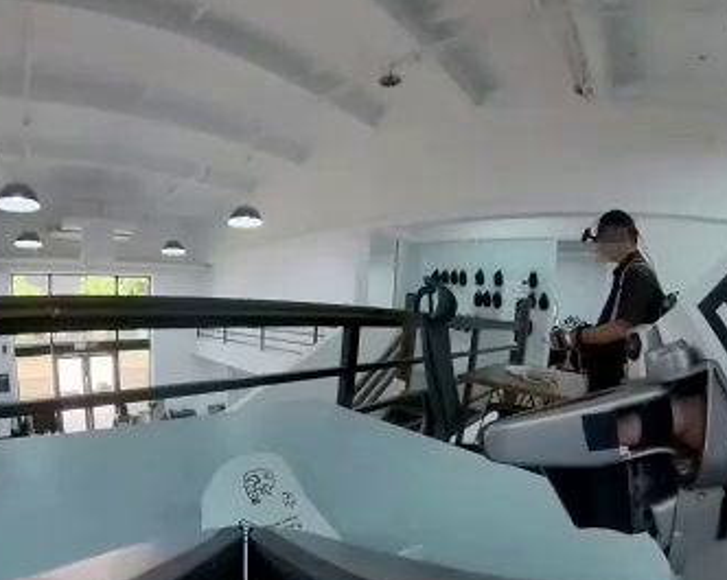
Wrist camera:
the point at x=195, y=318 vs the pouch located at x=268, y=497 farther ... point at x=195, y=318
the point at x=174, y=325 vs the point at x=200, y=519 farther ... point at x=174, y=325
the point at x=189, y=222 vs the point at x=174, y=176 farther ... point at x=189, y=222
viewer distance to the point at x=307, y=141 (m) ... 5.76
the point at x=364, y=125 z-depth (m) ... 5.51
